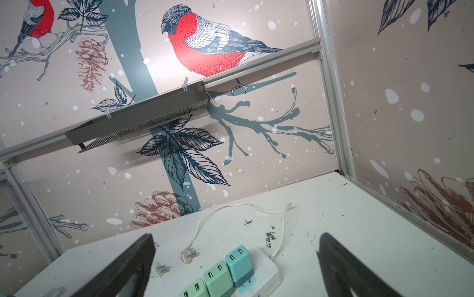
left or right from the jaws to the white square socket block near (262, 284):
right
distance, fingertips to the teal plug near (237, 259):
9.3 in
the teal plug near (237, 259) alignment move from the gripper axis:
right: 0.2 in, down: 8.2 in
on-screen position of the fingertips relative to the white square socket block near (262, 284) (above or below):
above
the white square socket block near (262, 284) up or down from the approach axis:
down
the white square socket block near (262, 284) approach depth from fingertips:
3.7 in
